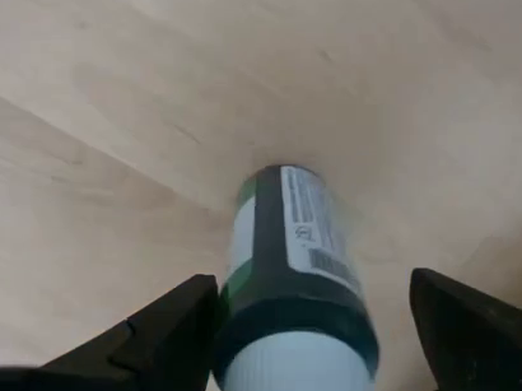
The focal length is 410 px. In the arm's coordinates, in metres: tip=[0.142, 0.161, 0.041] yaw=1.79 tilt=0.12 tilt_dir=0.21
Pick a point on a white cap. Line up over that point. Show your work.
White cap: pixel (298, 385)
Going straight down, the gripper lands at: (305, 196)
Error right in the image ≈ -0.007 m
Error up in the image ≈ 0.013 m (measured parallel to the ground, though from here the point appears below the landing spot)
Image right, in the arm's axes = (cos(yaw), sin(yaw)) = (cos(1.79), sin(1.79)) = (-0.217, 0.976)
Image up, in the arm's axes = (-sin(yaw), cos(yaw)) = (-0.976, -0.217)
Move = error right × image right + error up × image up = -0.007 × (-0.217, 0.976) + 0.013 × (-0.976, -0.217) = (-0.011, -0.010) m
New position = tip + move = (0.142, 0.161) + (-0.011, -0.010) = (0.131, 0.151) m
Length of the move = √((-0.011)² + (-0.010)²) = 0.015 m
Lined up before moving (within 0.02 m)? 0.015 < 0.02, so yes
